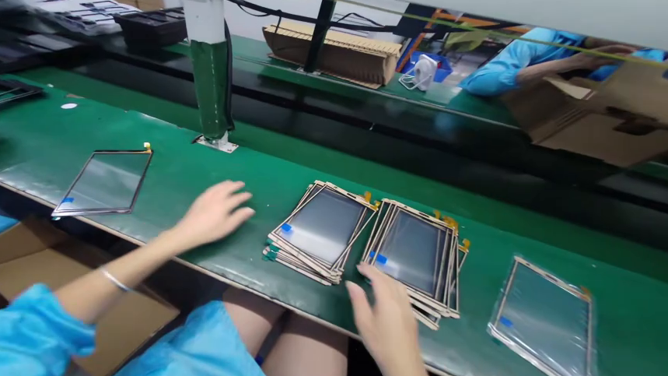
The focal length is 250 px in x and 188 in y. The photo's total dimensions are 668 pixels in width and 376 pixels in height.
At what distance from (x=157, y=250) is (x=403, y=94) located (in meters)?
1.13

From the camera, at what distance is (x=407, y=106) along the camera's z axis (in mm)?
1166

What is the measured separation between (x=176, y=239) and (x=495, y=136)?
116.5 centimetres

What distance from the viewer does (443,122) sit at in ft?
3.61

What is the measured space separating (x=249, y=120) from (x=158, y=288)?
1.30 meters

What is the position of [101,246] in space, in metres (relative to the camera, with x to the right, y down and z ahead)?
(-0.765, 0.267, 0.716)

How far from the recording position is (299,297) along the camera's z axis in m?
0.40

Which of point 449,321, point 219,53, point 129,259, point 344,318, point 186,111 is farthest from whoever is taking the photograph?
point 186,111

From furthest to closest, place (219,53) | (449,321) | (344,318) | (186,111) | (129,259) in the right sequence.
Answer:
(186,111)
(449,321)
(344,318)
(219,53)
(129,259)

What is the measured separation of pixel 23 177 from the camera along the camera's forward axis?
34.2cm

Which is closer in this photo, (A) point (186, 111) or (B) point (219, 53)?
(B) point (219, 53)

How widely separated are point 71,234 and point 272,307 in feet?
2.33

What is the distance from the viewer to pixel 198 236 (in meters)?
0.32

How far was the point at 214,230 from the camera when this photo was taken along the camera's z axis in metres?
0.34

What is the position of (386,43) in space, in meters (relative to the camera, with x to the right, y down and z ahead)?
(0.212, -0.780, 0.974)

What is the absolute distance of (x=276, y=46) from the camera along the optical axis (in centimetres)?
94.8

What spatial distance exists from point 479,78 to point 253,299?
1394mm

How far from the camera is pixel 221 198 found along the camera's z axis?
15.17 inches

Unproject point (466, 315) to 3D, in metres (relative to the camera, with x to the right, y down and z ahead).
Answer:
(0.189, 0.250, 0.484)

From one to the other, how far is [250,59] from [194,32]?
88.5cm

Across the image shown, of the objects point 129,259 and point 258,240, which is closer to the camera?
point 129,259

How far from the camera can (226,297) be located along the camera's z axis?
1.542 ft

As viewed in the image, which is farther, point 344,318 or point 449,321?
point 449,321
